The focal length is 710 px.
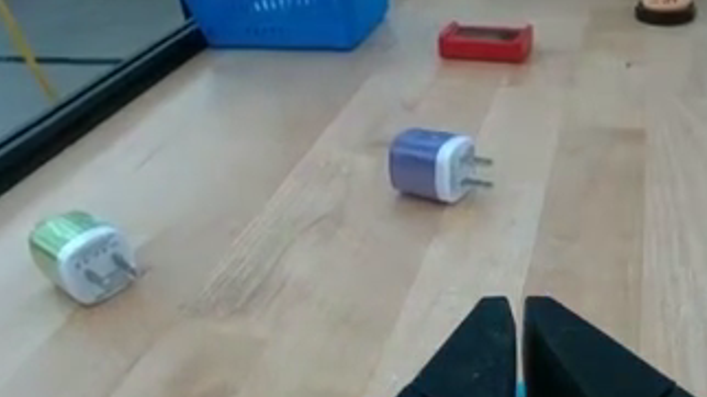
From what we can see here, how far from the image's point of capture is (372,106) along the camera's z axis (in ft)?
1.514

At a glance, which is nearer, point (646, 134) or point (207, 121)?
point (646, 134)

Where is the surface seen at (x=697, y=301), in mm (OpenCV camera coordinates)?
(135, 41, 265)

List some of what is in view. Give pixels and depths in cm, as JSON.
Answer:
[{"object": "green adapter", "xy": [84, 257], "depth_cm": 31.5}, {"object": "purple adapter", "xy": [438, 165], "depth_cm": 33.6}]

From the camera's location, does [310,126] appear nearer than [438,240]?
No

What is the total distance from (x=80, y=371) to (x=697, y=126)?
12.95 inches

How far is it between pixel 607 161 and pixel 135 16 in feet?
11.403

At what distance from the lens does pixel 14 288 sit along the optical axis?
34.6 cm

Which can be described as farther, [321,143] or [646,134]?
[321,143]

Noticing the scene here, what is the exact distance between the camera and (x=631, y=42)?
0.492 m

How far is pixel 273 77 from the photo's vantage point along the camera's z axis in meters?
0.524

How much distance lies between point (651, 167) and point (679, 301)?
0.345 ft

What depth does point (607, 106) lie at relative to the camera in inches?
16.34

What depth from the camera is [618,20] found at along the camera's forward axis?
534 mm

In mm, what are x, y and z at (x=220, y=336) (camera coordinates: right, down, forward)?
(-52, 56, 295)

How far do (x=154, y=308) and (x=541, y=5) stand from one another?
0.419 meters

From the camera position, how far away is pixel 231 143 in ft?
1.452

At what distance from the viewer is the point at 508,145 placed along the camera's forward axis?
1.283 ft
